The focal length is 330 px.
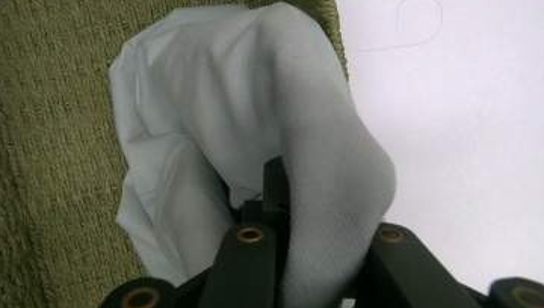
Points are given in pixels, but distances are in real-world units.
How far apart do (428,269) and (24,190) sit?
1.028 ft

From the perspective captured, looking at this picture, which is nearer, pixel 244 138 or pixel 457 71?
pixel 244 138

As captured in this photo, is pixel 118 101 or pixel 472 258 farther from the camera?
pixel 472 258

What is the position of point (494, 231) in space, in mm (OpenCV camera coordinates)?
(214, 75, 313)

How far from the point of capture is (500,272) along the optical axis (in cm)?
31.6

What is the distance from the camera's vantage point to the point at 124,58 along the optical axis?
25.6 centimetres

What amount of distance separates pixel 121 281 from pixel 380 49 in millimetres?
305

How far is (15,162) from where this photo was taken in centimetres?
26.7

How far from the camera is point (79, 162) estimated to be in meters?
0.271

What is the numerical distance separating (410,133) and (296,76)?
23.6 centimetres

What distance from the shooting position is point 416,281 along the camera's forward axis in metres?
0.060

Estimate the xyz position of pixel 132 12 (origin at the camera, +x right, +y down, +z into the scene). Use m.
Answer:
(-0.114, -0.115, 0.268)

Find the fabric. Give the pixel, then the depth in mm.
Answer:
[250,135], 119 mm

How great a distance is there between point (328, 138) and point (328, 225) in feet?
0.075

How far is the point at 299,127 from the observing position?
3.47 inches

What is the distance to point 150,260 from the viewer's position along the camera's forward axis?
0.266 meters

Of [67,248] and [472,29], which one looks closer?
[67,248]

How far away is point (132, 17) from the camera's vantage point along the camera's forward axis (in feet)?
0.879
